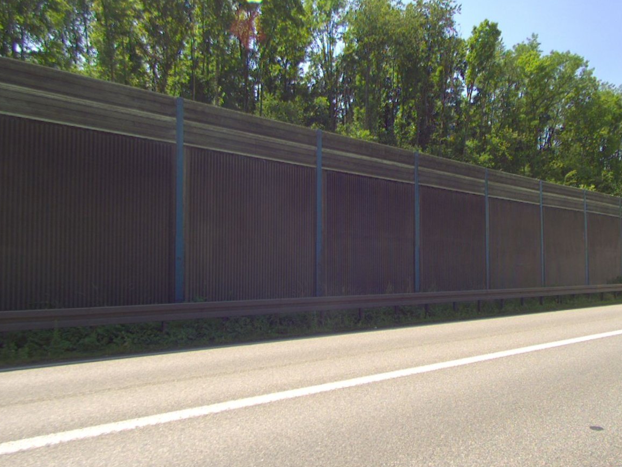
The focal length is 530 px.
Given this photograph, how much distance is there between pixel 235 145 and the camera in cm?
1291

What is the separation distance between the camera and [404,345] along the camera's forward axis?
964 centimetres

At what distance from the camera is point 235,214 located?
12.7 meters

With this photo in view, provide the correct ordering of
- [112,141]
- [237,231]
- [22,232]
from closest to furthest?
[22,232] → [112,141] → [237,231]

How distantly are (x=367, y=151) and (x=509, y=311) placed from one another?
661 centimetres

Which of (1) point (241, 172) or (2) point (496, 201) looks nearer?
(1) point (241, 172)

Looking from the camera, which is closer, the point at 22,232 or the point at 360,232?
the point at 22,232

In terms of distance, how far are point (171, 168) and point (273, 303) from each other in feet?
11.8

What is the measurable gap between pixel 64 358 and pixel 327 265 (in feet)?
24.4

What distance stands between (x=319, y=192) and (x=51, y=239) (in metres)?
6.74

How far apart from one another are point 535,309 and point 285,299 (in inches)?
358

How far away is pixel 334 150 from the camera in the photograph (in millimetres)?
14878

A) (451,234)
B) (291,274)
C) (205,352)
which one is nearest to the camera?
(205,352)

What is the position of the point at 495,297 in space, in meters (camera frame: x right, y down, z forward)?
(5.92, 1.97, 16.81)

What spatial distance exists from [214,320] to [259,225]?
295 cm

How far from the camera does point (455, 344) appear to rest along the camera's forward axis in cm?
991

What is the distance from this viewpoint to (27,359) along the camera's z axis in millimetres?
8188

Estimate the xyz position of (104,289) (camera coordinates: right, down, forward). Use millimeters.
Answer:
(-4093, 1080, 10688)

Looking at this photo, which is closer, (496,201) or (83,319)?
(83,319)

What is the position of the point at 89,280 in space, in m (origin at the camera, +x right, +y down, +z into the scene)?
(-4.31, 0.89, 10.52)

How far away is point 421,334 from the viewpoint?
11426mm

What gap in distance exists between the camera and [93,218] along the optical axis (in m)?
10.7

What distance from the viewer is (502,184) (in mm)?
20164
